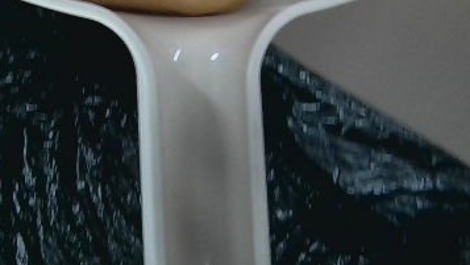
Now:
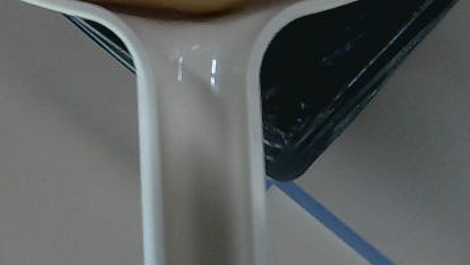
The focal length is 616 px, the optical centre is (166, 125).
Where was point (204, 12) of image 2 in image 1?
moved
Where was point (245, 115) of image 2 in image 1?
moved
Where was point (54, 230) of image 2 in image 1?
out of view
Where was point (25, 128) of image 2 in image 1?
out of view
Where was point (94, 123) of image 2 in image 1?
out of view
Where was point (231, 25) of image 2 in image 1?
moved
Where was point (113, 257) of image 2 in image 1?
out of view
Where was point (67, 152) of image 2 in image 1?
out of view
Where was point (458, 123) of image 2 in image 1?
out of view
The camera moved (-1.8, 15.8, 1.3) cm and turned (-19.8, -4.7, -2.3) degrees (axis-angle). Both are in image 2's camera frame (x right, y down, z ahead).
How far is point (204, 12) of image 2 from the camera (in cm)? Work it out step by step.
Same point in image 1: it moved, so can't triangulate
Depth ~ 16.8 cm
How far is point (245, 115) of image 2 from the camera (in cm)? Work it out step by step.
Same point in image 1: it moved, so can't triangulate
Depth ~ 14.2 cm
